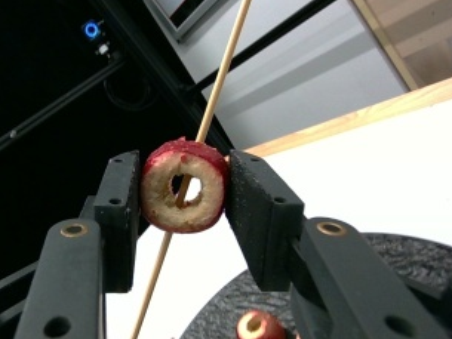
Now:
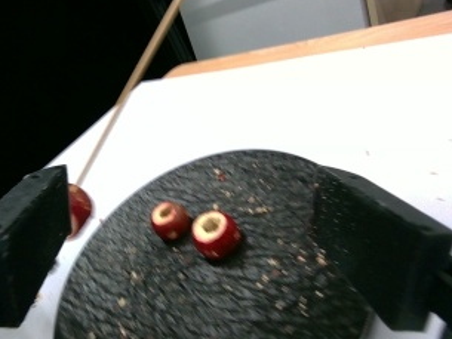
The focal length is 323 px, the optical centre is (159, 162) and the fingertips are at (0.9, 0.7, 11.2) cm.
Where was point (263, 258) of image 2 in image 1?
out of view
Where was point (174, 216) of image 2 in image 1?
[264, 329]
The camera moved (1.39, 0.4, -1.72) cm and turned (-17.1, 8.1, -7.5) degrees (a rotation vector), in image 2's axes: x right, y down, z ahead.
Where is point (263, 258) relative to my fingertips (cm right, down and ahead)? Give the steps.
Same point in image 1: out of view, so can't triangulate
Depth by eye ≈ 19.3 cm
Right of the camera = (x − centre x) × depth ÷ focal length = (263 − 159) × 19.3 ÷ 323 = 6.2 cm
Down from the camera = (y − centre y) × depth ÷ focal length = (258 − 162) × 19.3 ÷ 323 = 5.7 cm
Offset = (right, down, depth) − fingertips = (6.2, 5.7, 19.3) − (0.9, 0.7, 11.2) = (5.3, 5.0, 8.1) cm
Between the fingers? no
